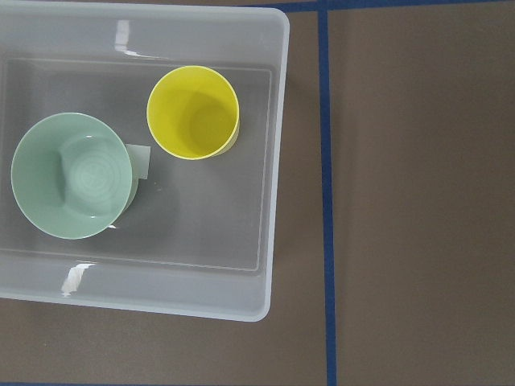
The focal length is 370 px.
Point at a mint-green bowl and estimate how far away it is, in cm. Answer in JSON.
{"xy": [72, 181], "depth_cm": 39.5}
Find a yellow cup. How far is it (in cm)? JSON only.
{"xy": [191, 108], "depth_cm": 37.1}
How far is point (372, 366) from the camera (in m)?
0.381
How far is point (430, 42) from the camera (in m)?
0.370
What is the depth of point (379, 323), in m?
0.379
